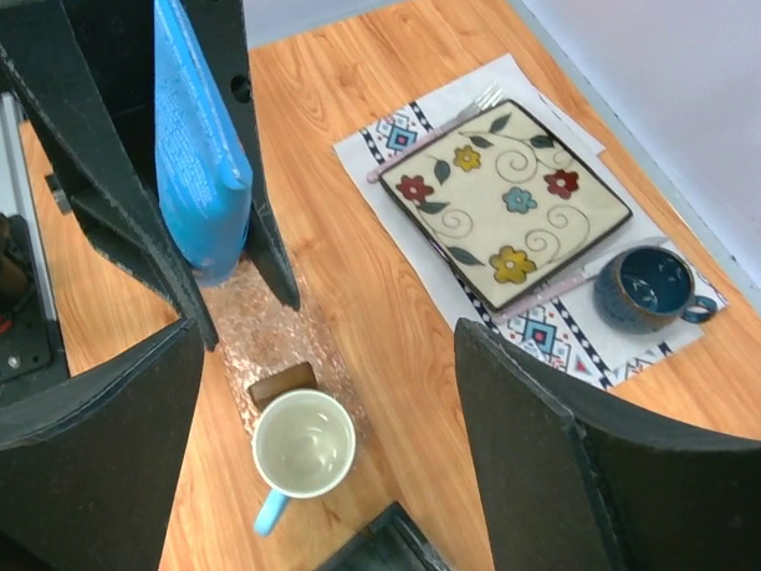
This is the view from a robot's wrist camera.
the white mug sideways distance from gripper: left: 19 mm
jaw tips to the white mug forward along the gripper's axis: 116 mm
